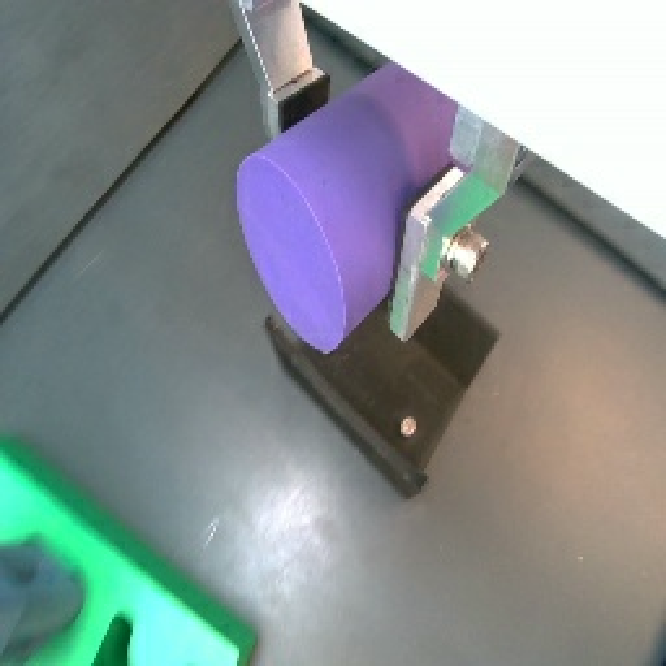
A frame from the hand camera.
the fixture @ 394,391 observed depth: 30.5cm
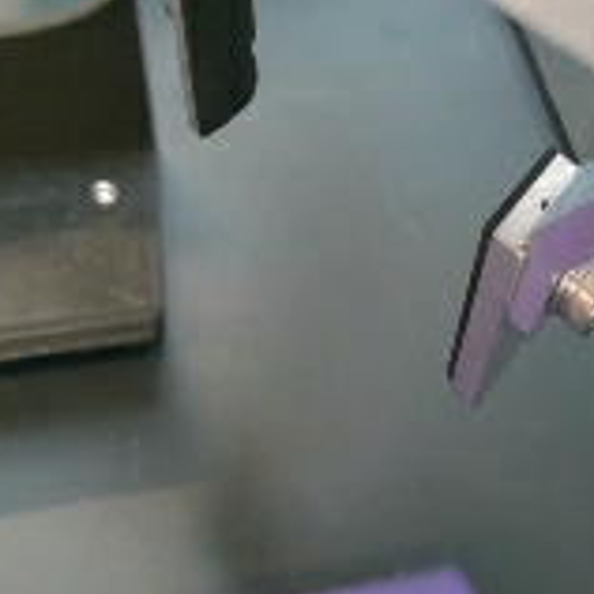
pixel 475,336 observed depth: 12.9cm
